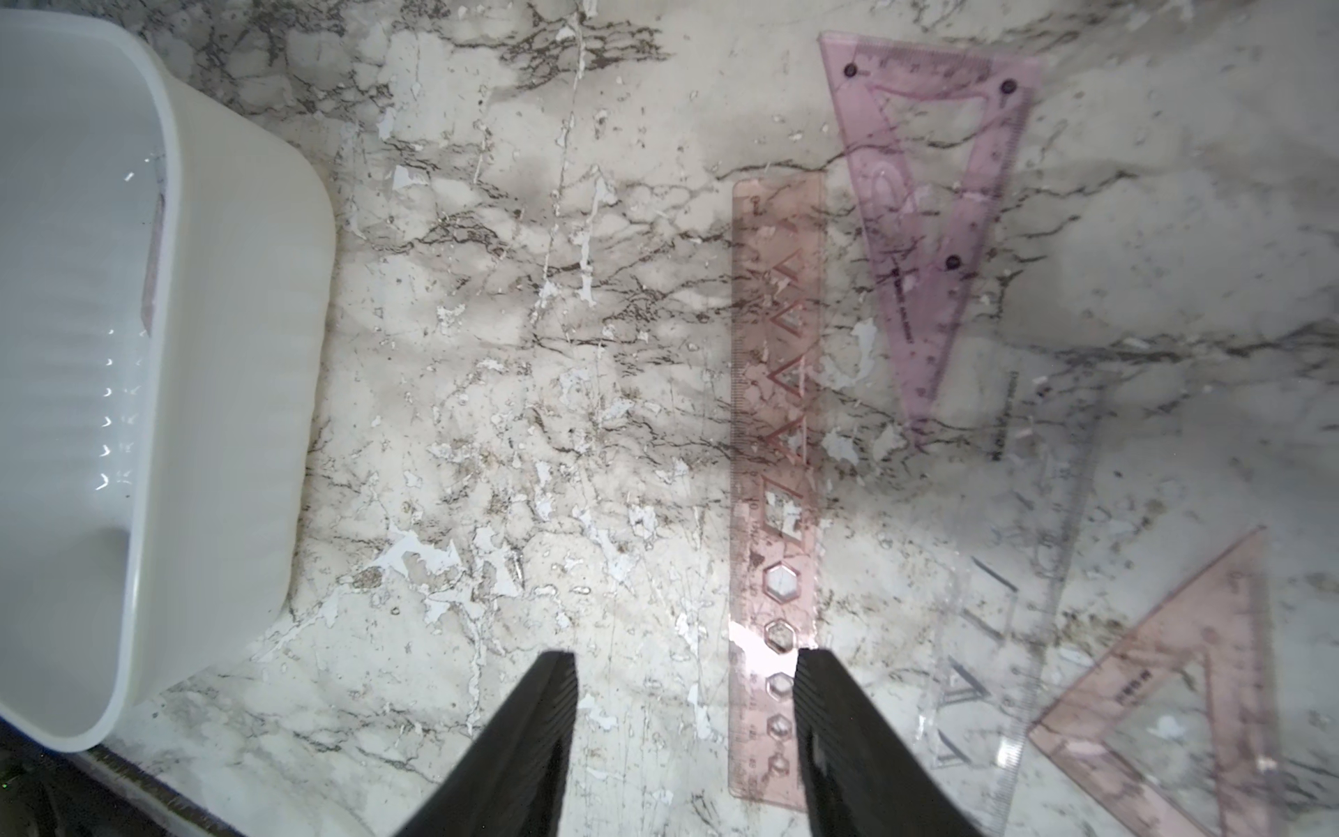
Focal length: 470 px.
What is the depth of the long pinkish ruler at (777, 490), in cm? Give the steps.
Actual size ≈ 2.9 cm
Opposite edges: (732, 490), (817, 491)
Apparent size = sqrt((817 - 732)^2 + (491 - 490)^2) = 85 px
Depth = focal length * actual size / apparent size = 470 * 2.9 / 85 = 16.0 cm
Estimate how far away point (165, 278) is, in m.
0.148
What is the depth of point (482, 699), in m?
0.202
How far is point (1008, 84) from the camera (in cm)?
14.2
